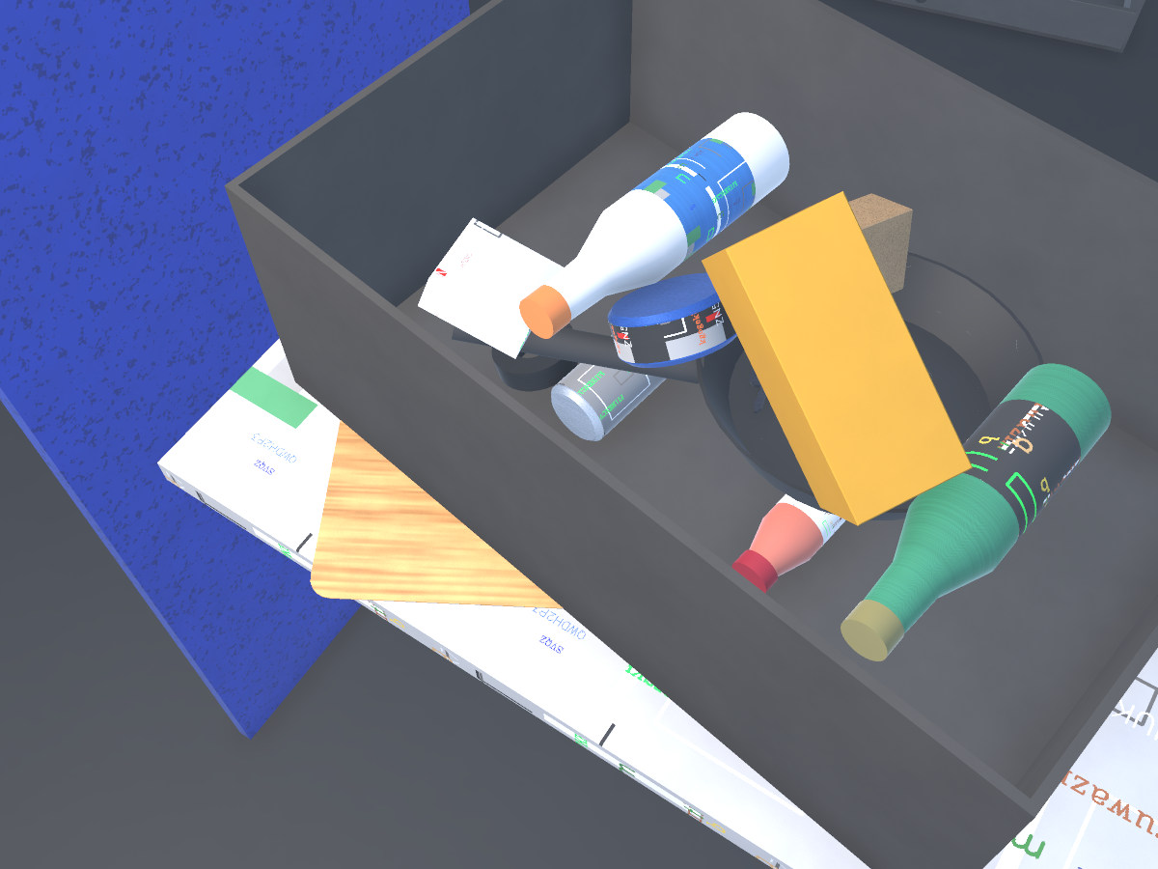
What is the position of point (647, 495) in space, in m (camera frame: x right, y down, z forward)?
(0.051, 0.045, 0.925)

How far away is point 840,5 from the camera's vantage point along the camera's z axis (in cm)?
258.5

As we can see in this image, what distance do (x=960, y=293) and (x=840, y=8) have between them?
1.862 m

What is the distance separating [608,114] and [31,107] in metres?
0.469

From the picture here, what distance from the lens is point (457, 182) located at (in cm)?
98.9

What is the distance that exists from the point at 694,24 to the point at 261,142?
42.9 centimetres

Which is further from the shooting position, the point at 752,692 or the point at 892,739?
the point at 752,692

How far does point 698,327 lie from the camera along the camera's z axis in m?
0.780

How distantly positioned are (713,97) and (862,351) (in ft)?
1.362

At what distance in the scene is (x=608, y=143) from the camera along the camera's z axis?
3.685 feet

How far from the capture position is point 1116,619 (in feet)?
2.839

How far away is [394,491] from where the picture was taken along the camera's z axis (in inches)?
36.73

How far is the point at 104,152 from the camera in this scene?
3.295 ft

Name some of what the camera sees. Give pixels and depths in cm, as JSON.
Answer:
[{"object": "bottle", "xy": [665, 219], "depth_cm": 82.1}, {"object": "can", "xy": [670, 322], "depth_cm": 77.7}]

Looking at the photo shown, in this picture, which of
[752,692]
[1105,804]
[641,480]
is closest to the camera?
[752,692]

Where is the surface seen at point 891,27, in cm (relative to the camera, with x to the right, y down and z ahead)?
(63.7, -83.0, 254.5)

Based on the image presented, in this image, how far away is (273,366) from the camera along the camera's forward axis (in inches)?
39.32

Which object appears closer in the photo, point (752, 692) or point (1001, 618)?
point (752, 692)
